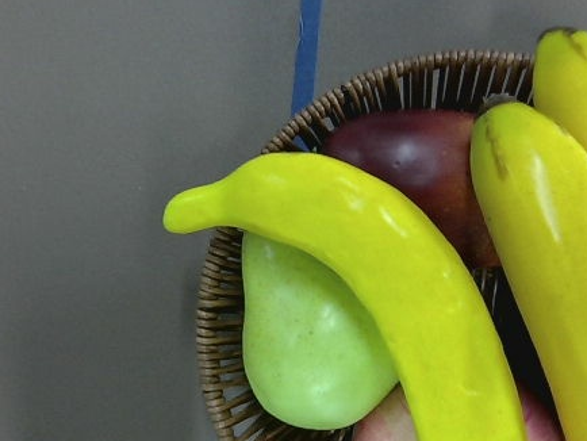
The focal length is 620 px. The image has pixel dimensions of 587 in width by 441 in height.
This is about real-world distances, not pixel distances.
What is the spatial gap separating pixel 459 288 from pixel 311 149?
0.326 feet

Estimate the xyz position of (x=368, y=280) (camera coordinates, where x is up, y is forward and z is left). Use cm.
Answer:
(-2.0, 20.7, -2.5)

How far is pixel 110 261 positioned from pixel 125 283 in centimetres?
1.3

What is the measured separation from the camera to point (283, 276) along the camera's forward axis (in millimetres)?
238

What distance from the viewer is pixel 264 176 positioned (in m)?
0.222

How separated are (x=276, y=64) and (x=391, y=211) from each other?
0.418 feet

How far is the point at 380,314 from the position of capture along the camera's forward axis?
20.5 cm

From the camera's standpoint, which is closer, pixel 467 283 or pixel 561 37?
pixel 467 283

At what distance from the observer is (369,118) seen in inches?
10.04

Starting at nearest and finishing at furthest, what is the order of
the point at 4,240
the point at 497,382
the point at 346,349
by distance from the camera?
1. the point at 497,382
2. the point at 346,349
3. the point at 4,240

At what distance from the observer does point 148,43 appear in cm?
30.4

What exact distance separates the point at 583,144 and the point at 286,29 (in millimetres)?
150

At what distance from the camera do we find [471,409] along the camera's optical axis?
7.69 inches

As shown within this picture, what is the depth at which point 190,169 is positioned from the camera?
304 mm

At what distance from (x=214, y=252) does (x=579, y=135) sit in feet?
0.474

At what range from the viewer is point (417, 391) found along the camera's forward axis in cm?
20.0

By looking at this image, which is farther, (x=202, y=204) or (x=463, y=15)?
(x=463, y=15)

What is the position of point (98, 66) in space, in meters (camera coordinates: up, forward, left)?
(0.074, 0.303, 0.095)

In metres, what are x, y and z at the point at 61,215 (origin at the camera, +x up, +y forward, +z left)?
(0.002, 0.301, 0.113)

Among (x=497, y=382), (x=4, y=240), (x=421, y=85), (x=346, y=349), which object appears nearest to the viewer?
(x=497, y=382)

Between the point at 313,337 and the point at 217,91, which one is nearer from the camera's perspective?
the point at 313,337

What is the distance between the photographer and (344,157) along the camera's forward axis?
251 mm

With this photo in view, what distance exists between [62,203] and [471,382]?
8.16 inches
